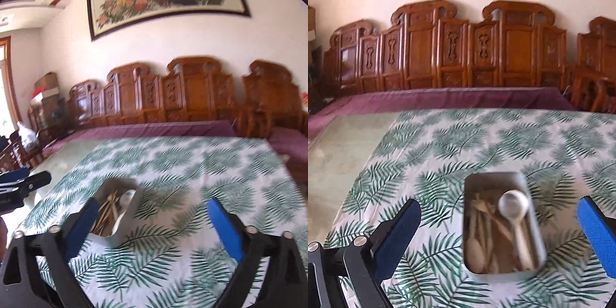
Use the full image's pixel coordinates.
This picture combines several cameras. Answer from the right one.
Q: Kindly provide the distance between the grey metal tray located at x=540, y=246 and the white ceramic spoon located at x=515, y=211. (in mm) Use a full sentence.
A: A straight line from the grey metal tray located at x=540, y=246 to the white ceramic spoon located at x=515, y=211 would be 96 mm long.
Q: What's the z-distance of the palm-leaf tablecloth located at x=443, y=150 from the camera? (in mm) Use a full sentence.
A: The distance from the camera to the palm-leaf tablecloth located at x=443, y=150 is 552 mm.
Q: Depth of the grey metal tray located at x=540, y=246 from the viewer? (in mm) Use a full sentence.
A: The grey metal tray located at x=540, y=246 is at a depth of 261 mm.
